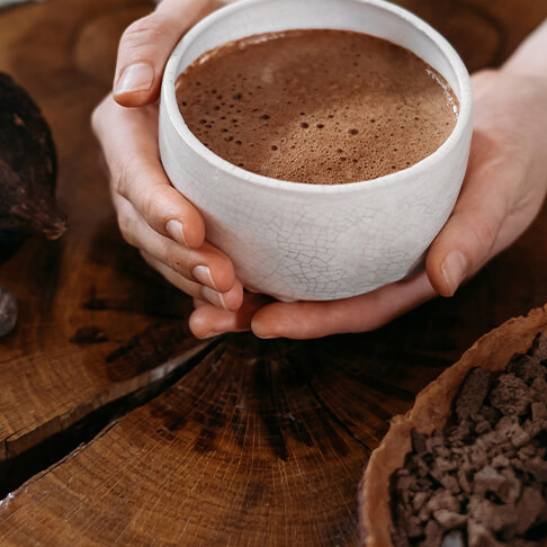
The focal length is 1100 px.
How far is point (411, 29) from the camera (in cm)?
37.9
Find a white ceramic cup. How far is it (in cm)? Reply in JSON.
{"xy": [317, 214], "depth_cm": 32.7}
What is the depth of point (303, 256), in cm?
33.9
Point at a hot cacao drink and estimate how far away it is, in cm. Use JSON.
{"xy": [317, 106], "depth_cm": 37.4}
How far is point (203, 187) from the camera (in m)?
0.336
